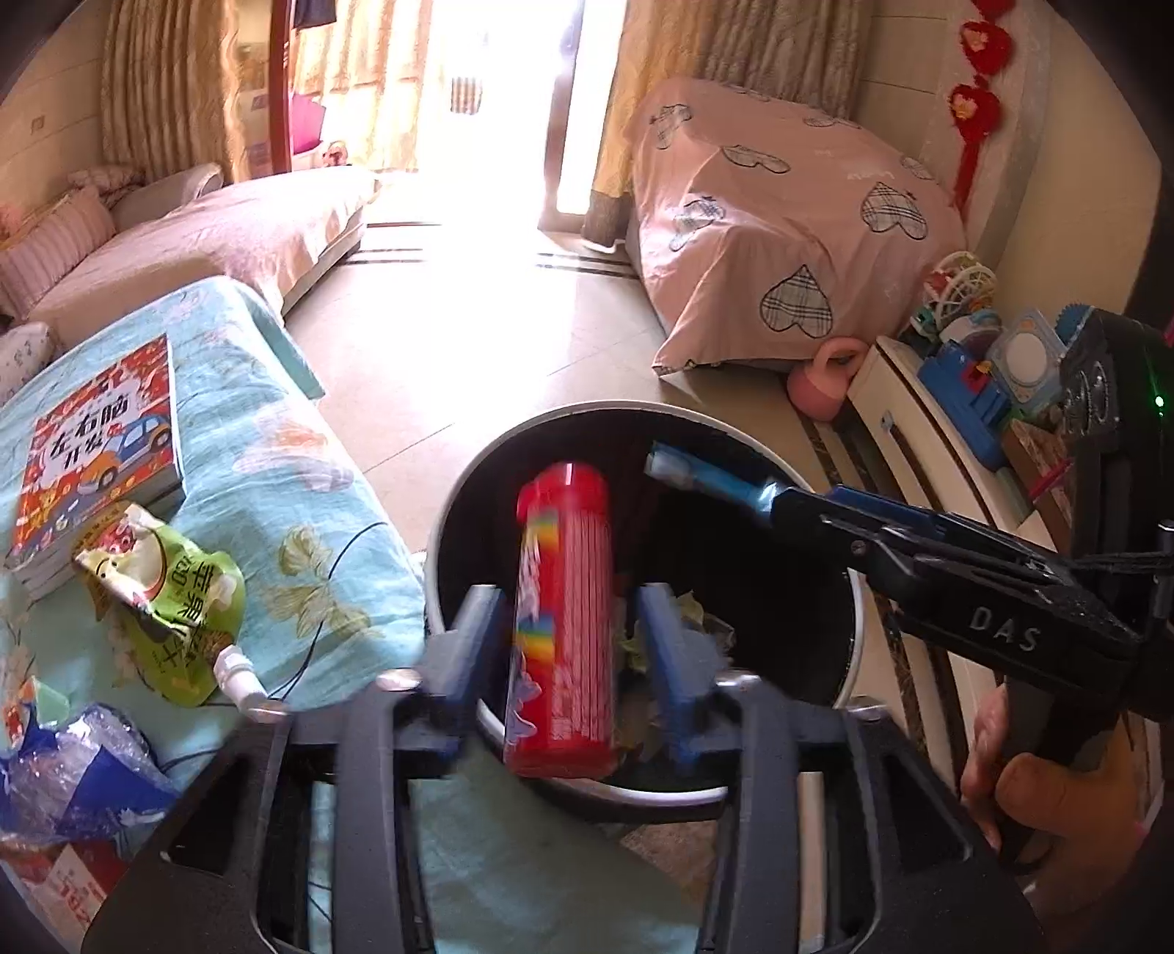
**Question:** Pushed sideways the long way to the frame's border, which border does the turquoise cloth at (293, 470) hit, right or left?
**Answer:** right

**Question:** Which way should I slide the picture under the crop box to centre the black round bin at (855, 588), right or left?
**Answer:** left

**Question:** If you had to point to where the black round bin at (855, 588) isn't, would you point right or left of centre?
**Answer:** left

